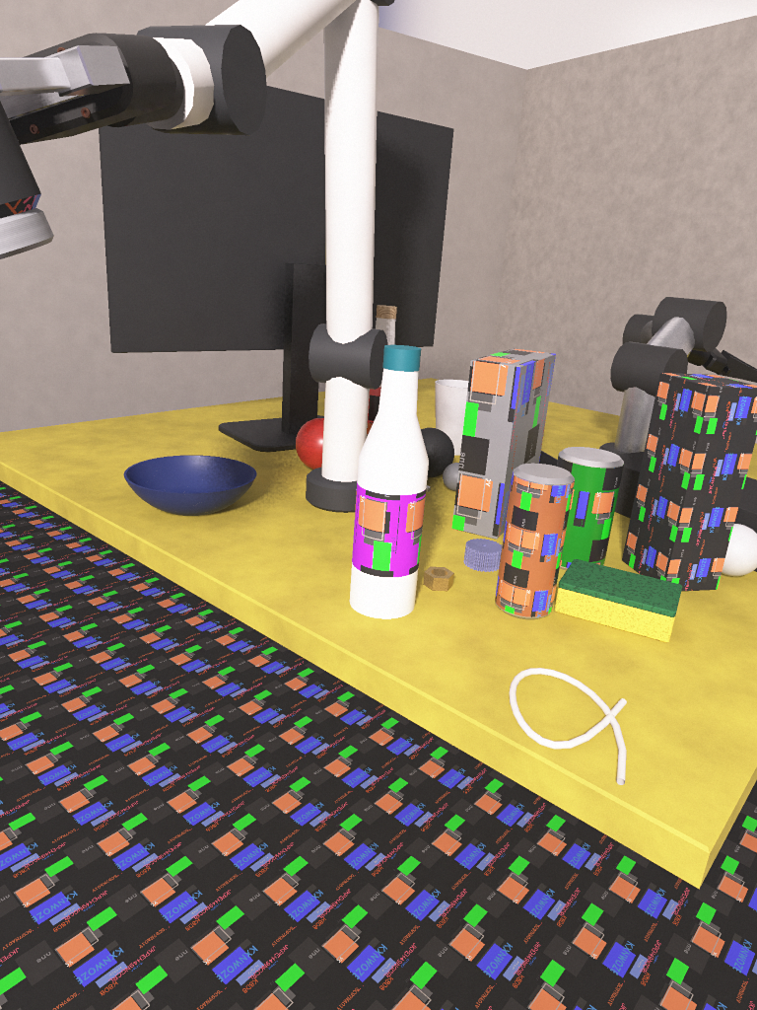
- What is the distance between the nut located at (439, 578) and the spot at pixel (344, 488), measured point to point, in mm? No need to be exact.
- 222 mm.
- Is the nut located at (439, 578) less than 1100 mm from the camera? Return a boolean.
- True
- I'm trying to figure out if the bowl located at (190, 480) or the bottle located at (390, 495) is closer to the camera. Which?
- The bottle.
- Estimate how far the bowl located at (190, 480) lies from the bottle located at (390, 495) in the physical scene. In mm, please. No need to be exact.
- 401 mm.
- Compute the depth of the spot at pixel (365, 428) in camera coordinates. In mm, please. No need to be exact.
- 855 mm.
